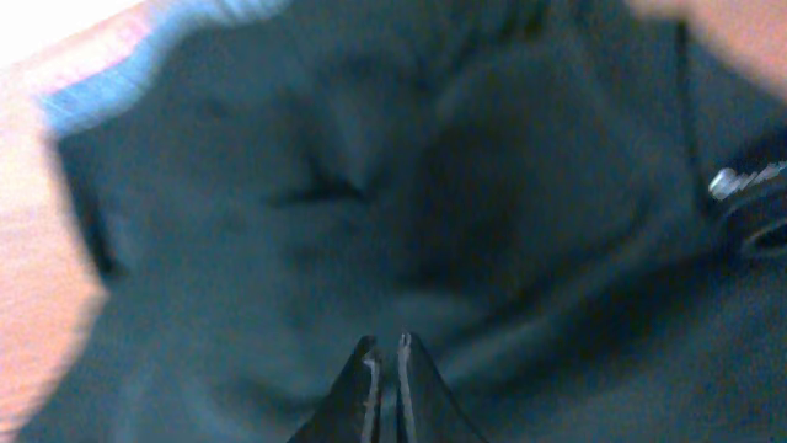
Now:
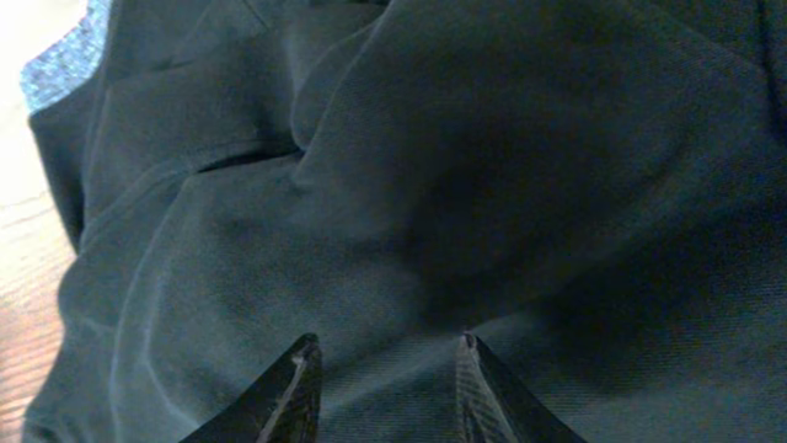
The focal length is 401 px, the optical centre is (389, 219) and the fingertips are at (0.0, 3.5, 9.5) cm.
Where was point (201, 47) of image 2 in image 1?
[254, 98]
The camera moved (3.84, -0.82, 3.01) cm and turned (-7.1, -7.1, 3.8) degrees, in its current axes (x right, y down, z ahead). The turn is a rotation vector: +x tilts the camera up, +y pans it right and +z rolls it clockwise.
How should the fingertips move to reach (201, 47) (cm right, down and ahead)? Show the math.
Match in image 1: (254, 98)
Lens distortion: small
Corrected for the turn = (254, 98) rotated by (7.1, 7.1, -3.8) degrees = (293, 55)
Disparity in x = 293 - 201 = 92 px
Pixels from centre = 293 - 389 = -96 px
Depth = (focal length · move right - pixels from centre · move ahead) / disparity = (401 · 3.84 - (-96) · 3.01) / 92 = (1539.84 - (-288.96)) / 92 = 1828.8 / 92 = 19.9 cm
Right of the camera ≈ -9.5 cm
Down from the camera ≈ -8.7 cm
Offset = (right, down, depth) - fingertips = (-9.5, -8.7, 19.9) - (0.0, 3.5, 9.5) = (-9.5, -12.2, 10.4) cm
Between the fingers? no
